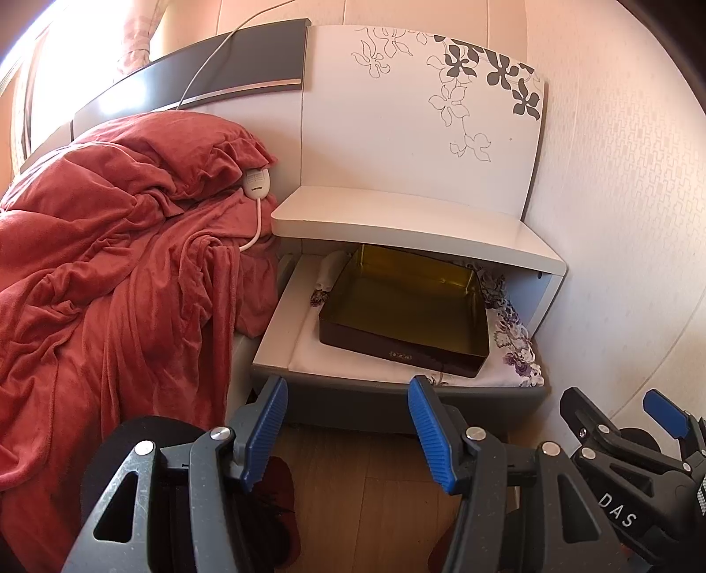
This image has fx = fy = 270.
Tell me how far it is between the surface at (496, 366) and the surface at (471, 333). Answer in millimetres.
92 millimetres
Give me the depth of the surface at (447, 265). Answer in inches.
24.2 inches
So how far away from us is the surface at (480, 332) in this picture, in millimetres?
441 millimetres
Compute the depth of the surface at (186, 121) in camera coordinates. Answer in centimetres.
33.2 centimetres
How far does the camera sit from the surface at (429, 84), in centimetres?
41.3 centimetres
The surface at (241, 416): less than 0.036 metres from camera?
no
